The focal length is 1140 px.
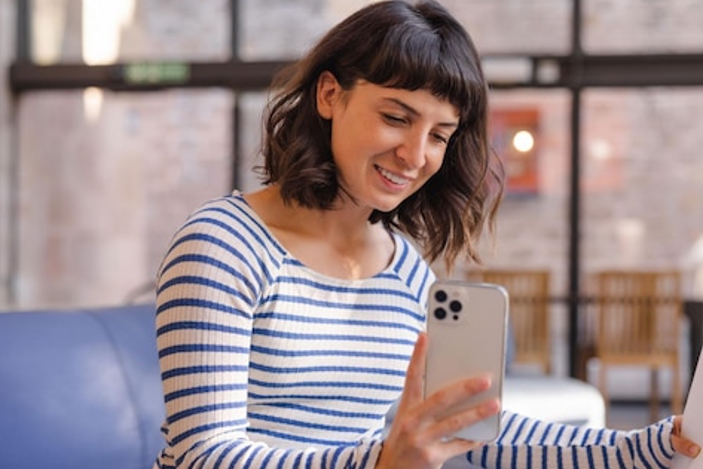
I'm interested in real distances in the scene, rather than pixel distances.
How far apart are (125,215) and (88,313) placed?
20.7 feet

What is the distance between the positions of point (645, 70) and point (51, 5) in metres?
4.61

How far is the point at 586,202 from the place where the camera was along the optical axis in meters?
8.26

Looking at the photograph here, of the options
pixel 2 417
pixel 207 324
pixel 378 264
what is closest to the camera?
pixel 207 324

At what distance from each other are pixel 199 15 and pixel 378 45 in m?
7.53

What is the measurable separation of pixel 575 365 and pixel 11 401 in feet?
20.7

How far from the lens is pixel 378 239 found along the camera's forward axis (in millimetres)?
1750

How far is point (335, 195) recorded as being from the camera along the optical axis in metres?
1.62

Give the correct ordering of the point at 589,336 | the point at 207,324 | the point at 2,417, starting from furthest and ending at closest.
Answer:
the point at 589,336, the point at 2,417, the point at 207,324

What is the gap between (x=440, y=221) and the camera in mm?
1769

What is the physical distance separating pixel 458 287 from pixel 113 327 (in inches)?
60.6

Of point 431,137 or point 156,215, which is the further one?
point 156,215

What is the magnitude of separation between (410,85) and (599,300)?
6.17 meters

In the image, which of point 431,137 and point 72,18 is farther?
point 72,18

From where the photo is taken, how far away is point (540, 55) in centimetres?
821

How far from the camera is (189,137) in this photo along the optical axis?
8748 millimetres

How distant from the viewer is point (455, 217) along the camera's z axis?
1.76 metres

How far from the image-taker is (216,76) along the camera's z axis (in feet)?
28.4

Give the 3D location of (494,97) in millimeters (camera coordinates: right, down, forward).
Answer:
(1048, -1010, 8368)

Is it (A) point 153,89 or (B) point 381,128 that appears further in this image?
(A) point 153,89

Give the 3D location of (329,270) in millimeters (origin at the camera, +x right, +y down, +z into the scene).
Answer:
(-31, 51, 1608)

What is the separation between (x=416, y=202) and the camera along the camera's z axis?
5.83ft

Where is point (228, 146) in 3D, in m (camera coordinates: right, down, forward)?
(-0.94, -0.67, 8.74)
